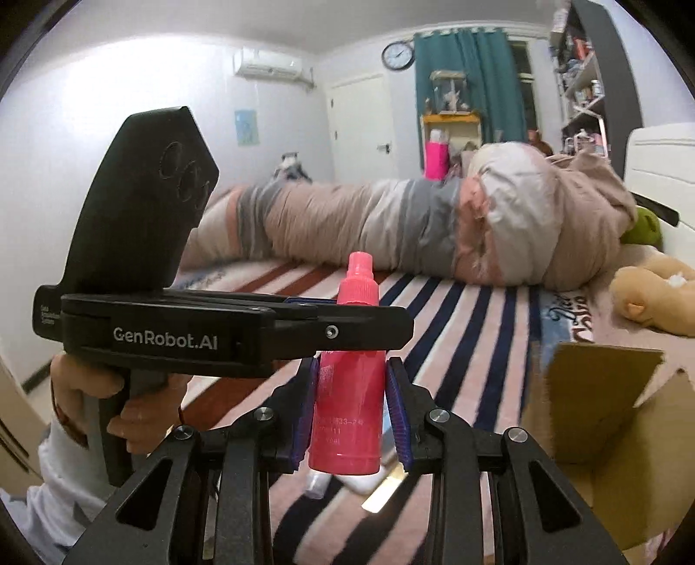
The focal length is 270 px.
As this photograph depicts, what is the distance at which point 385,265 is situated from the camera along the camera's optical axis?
2.333ft

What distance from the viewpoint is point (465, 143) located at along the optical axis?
223.1cm

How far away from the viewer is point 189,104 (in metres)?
1.619

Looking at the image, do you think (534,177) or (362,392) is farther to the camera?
(534,177)

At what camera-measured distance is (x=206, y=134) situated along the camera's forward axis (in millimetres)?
1875

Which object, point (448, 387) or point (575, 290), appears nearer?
point (448, 387)

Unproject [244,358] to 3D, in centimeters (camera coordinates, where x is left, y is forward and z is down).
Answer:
(2.6, 6.3, 1.6)

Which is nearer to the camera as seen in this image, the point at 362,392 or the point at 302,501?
the point at 362,392

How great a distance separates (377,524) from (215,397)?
0.304 metres

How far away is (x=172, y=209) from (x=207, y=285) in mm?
763

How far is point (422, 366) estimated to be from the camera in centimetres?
40.2

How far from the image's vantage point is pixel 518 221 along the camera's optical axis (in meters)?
0.464

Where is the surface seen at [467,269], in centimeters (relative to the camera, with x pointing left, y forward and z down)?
(-29.3, 60.5, -6.6)

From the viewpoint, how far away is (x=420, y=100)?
7.338 ft

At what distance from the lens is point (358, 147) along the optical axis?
10.000 ft

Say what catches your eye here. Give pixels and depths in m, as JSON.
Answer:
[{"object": "pink bottle", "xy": [348, 391], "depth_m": 0.104}, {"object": "rolled quilt", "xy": [413, 226], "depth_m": 0.617}]

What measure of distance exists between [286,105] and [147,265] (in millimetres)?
3303

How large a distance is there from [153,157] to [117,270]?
45 millimetres
